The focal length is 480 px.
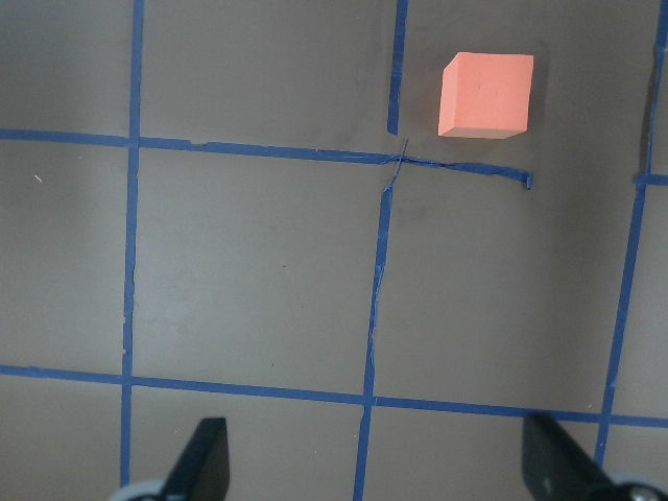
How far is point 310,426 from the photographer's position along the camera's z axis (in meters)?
0.495

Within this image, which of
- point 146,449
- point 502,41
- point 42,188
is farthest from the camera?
point 146,449

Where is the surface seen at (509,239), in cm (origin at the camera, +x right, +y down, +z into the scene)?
(16.8, -1.2, 46.5)

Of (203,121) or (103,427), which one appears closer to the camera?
(203,121)

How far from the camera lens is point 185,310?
483mm

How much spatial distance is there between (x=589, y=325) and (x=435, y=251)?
0.168 m

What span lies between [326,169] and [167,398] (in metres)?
0.283

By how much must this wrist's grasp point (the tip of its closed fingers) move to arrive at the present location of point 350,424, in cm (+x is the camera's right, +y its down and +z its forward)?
(0.3, 11.8, 33.3)

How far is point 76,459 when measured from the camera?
0.507 m

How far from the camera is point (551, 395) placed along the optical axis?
1.587 ft

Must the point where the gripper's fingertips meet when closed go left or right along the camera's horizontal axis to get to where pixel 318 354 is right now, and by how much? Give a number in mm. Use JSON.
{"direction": "left", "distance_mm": 29}

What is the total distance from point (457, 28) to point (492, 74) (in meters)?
0.083

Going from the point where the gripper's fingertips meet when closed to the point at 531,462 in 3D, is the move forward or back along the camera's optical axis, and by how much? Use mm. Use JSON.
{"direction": "back", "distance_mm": 21}

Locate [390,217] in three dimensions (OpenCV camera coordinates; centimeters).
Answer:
(5.3, -3.3, 46.6)

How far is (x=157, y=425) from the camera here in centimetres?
50.0

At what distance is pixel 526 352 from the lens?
0.479m

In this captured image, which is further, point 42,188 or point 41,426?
point 41,426

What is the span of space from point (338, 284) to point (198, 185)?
0.166 meters

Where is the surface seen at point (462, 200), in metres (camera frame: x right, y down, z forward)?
(0.122, -0.049, 0.462)

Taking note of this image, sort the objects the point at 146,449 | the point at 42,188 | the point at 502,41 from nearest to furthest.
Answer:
the point at 502,41 → the point at 42,188 → the point at 146,449

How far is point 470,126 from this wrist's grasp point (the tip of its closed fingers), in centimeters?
30.1

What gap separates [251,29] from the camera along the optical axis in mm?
447

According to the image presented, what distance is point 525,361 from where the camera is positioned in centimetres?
48.0

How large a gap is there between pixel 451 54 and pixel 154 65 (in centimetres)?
27.7

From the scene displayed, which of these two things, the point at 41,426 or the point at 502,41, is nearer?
the point at 502,41

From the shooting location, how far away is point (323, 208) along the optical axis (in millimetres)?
467

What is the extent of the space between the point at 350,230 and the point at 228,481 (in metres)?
0.337
